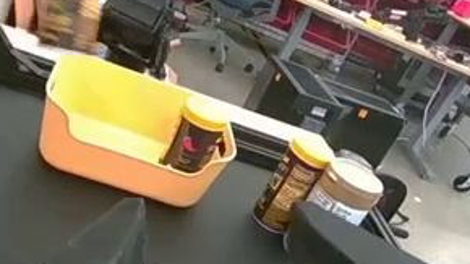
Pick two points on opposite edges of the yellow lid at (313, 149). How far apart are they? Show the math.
True size ≈ 4.8 cm
Opposite edges: (298, 134), (328, 164)
Size in pixels = sqrt((328 - 298)^2 + (164 - 134)^2) = 42 px
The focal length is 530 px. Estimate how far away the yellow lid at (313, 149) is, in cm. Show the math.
Depth = focal length * true size / size in pixels = 530 * 4.8 / 42 = 60.6 cm
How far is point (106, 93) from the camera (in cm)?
63.8
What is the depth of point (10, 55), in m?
0.641
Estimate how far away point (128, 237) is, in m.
0.086
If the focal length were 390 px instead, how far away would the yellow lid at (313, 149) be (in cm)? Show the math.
Depth = focal length * true size / size in pixels = 390 * 4.8 / 42 = 44.6 cm
